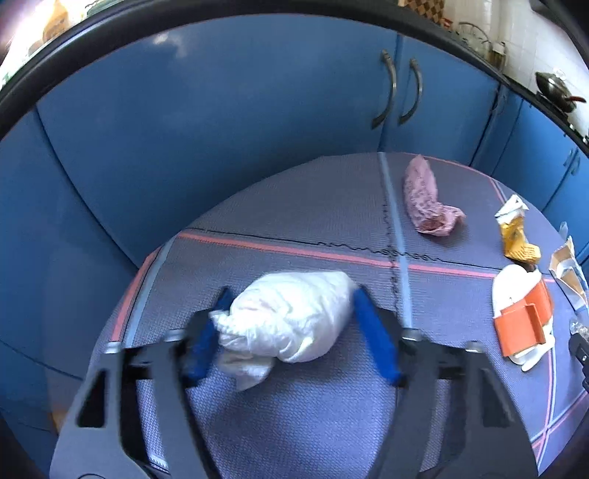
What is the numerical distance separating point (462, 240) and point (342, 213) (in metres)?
0.10

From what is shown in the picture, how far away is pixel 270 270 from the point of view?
0.14m

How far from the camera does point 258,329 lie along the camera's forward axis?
86 millimetres

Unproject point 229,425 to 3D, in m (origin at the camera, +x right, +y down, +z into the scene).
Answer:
(-0.032, 0.093, 0.080)

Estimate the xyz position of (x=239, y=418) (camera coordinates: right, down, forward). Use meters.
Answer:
(-0.026, 0.089, 0.083)

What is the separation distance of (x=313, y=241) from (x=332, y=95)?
159 mm

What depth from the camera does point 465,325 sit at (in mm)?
106

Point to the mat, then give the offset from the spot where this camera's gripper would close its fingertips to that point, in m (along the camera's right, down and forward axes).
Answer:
[295,228], offset (0.001, -0.040, 0.024)

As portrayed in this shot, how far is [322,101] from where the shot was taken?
199mm

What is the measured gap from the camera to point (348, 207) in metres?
0.17

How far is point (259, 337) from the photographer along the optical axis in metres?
0.09

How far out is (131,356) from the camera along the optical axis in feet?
0.20

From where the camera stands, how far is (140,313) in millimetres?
113

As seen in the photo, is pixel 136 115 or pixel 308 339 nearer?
pixel 308 339

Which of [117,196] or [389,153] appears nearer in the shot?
[117,196]

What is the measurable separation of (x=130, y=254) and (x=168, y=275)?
0.369ft

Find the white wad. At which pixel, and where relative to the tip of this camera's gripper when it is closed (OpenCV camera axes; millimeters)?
(291,319), offset (-1, 0, -40)

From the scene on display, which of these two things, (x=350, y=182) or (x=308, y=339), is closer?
(x=308, y=339)
